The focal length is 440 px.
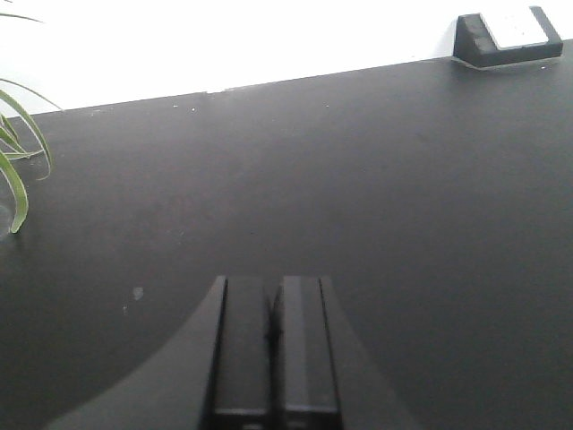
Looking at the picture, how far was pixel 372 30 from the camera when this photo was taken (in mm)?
769

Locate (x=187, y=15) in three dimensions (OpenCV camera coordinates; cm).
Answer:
(-14.8, -30.1, 74.4)

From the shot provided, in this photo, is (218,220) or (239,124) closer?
(218,220)

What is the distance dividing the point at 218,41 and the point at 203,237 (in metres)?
0.456

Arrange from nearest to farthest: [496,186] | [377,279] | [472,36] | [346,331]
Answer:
[346,331] → [377,279] → [496,186] → [472,36]

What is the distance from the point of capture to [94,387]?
10.79 inches

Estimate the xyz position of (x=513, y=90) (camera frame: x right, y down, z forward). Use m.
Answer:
(0.339, -0.149, 0.637)

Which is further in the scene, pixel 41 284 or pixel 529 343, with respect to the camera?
pixel 41 284

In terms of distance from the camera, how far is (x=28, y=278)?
38.3 cm

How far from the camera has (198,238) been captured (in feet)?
1.337

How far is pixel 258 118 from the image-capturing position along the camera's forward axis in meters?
0.662

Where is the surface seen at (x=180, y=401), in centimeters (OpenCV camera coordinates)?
(-1.5, 3.2, 6.9)

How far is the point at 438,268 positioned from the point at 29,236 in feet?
1.265

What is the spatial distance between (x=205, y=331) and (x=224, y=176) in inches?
16.67

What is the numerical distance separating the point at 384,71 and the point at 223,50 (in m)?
0.290

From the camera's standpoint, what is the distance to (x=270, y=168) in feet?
1.689

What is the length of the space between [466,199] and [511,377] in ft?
0.645

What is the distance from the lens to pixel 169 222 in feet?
1.434

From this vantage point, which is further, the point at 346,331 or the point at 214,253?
the point at 214,253

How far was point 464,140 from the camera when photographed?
517 mm

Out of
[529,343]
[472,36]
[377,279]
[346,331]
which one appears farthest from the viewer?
[472,36]

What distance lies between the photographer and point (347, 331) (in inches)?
3.74

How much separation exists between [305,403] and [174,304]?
10.83 inches
